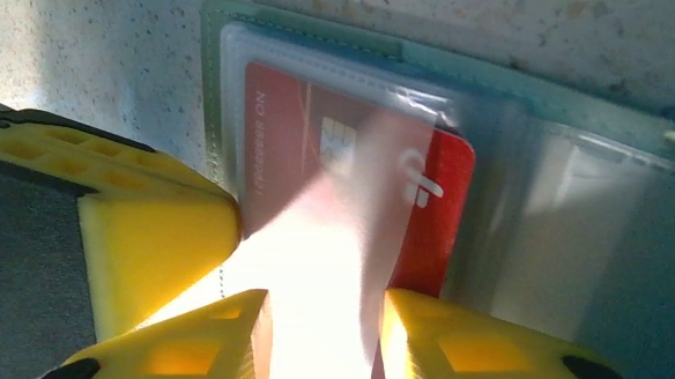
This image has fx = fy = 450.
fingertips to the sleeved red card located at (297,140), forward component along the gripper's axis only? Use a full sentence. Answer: Projected onto the approach axis, the distance from the fingertips to the sleeved red card located at (297,140) comes to 2.3 cm.
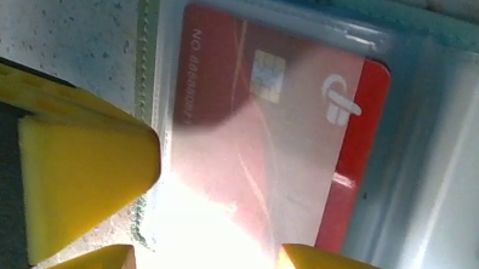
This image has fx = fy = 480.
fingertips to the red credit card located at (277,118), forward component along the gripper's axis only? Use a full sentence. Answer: Projected onto the approach axis, the distance from the fingertips to the red credit card located at (277,118) comes to 2.8 cm.
